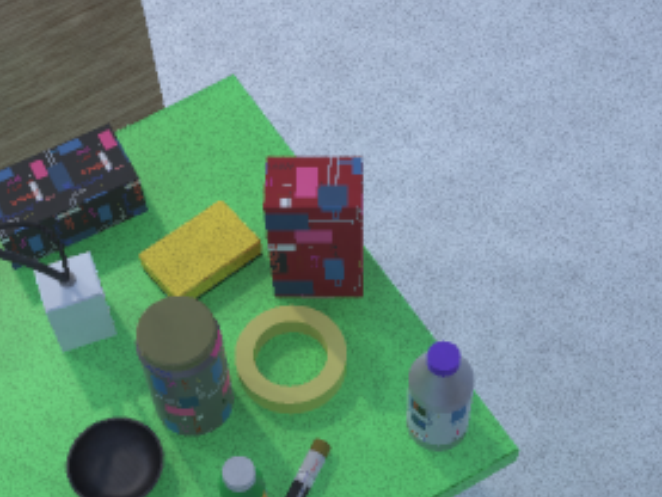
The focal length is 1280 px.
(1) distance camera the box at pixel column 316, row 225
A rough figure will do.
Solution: 1.3 m
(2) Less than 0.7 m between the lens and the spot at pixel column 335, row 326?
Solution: No
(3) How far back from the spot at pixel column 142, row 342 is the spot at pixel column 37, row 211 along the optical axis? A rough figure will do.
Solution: 0.2 m
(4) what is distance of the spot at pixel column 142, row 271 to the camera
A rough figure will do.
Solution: 1.4 m
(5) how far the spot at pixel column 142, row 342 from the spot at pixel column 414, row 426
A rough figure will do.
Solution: 0.3 m
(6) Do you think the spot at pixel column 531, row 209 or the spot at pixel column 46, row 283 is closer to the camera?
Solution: The spot at pixel column 46, row 283
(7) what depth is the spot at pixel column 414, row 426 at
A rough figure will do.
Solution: 1.2 m
